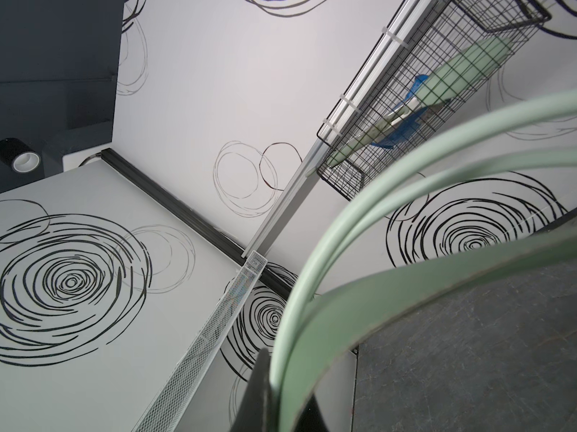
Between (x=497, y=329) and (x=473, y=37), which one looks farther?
(x=497, y=329)

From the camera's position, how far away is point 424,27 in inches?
15.31

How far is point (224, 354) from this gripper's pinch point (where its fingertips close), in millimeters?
559

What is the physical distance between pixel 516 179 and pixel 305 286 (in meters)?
0.583

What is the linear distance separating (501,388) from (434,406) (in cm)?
11.3

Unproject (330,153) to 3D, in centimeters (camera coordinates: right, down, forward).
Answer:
(6.2, -8.7, 36.4)

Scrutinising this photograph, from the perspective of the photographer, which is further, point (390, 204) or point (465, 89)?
point (465, 89)

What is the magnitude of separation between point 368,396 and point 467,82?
1.972 feet

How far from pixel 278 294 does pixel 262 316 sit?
0.096 m

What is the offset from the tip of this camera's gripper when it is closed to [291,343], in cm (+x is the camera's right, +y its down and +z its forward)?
(0.5, -1.6, -2.0)

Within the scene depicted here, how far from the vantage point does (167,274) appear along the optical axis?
614mm

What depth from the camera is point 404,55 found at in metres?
0.410

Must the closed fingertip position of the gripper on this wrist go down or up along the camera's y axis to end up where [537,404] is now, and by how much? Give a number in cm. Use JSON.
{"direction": "down", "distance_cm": 17.3}

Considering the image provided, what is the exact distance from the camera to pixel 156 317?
21.18 inches

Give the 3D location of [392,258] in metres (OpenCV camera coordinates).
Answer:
(0.266, 0.103, 0.629)

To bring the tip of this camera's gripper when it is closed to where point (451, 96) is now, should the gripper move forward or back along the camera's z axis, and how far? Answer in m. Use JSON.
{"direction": "forward", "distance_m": 0.196}

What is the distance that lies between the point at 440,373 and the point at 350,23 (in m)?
0.611

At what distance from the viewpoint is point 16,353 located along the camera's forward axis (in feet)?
1.290

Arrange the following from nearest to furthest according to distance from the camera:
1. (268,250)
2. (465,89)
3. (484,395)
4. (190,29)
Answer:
(465,89)
(484,395)
(190,29)
(268,250)

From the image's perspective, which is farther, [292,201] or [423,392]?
[292,201]

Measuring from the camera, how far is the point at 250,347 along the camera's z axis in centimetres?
60.9

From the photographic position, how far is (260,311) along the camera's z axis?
0.690m

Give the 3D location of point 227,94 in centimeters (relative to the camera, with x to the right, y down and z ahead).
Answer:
(-14.3, -26.2, 55.7)

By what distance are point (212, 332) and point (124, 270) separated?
26.6 cm

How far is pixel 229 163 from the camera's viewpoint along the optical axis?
64.5cm

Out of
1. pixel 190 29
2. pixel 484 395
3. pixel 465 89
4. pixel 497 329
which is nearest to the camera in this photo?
pixel 465 89

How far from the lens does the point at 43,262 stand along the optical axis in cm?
49.4
